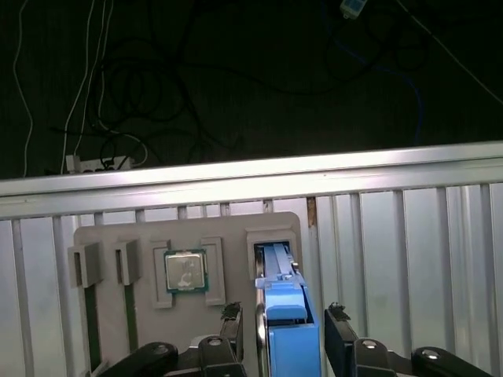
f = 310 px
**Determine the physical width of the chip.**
1.4 inches

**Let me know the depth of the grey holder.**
10.9 inches

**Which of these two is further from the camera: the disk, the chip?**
The chip

